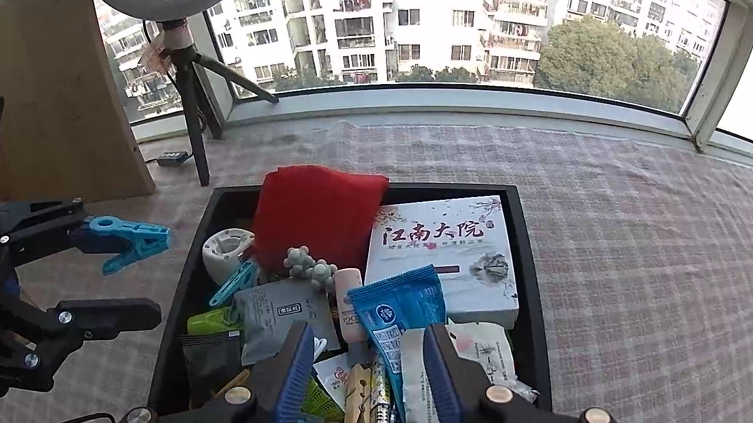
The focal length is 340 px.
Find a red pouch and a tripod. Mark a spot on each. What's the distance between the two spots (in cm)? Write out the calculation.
Red pouch: at (319, 207), depth: about 29.4 cm
Tripod: at (188, 109), depth: about 35.8 cm
Difference in the image plane: about 22.2 cm
Depth difference = 35.8 - 29.4 = 6.4 cm
Straight-line distance = sqrt(difference in the image plane^2 + depth difference^2) = sqrt(22.2^2 + 6.4^2) = 23.1 cm
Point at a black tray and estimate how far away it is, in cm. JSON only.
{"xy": [188, 271], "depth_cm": 29.3}
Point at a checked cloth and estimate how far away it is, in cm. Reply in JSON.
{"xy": [645, 260], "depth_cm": 30.7}
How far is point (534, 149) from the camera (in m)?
0.416
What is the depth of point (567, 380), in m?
0.252
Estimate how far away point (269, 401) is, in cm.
7.7
